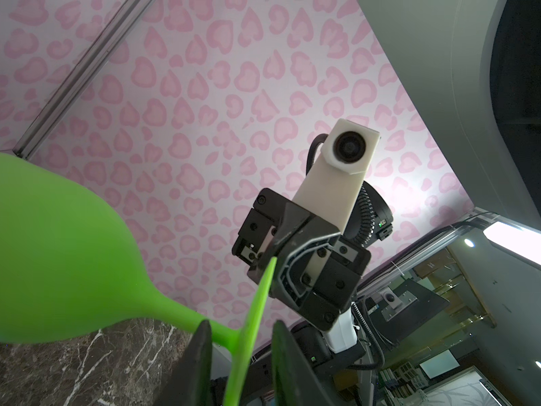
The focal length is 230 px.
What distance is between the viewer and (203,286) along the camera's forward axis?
2.606 ft

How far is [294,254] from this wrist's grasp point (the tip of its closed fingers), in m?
0.049

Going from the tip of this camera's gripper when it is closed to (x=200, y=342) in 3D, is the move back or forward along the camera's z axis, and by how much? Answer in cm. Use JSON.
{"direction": "back", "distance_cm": 1.7}

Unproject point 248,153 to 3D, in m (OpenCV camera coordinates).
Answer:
(-0.074, -0.140, 0.683)

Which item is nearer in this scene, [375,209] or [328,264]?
[328,264]

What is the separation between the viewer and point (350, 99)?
0.675 metres

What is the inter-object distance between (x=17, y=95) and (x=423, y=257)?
1183 mm

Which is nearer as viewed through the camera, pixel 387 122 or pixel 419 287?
pixel 387 122

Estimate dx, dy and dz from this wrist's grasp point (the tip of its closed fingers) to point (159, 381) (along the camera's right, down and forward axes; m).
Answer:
(-0.271, 0.374, 0.449)

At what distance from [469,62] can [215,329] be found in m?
2.518

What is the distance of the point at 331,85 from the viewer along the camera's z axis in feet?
2.159

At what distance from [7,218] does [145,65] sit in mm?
653

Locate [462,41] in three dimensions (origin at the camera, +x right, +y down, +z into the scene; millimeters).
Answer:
(1336, -1073, 1811)

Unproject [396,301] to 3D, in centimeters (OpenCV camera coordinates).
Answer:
(39.8, 29.9, 79.7)

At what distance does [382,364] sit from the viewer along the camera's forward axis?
48.7cm

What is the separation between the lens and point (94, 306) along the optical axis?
0.090 meters

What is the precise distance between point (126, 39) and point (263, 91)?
0.384m

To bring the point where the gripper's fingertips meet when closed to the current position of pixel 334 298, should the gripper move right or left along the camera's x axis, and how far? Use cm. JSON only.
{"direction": "right", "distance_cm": 6.3}

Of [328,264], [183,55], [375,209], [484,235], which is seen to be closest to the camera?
[328,264]

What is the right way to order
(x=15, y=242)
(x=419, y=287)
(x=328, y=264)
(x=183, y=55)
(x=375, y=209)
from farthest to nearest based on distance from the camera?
1. (x=419, y=287)
2. (x=183, y=55)
3. (x=375, y=209)
4. (x=328, y=264)
5. (x=15, y=242)

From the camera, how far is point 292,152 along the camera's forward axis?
2.294 feet

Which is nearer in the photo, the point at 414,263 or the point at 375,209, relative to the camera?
the point at 375,209

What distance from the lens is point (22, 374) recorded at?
33.4cm

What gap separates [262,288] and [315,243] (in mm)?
67

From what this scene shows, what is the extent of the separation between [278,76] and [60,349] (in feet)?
2.546

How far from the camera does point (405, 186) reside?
30.09 inches

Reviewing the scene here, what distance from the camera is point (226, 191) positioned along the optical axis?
2.329 ft
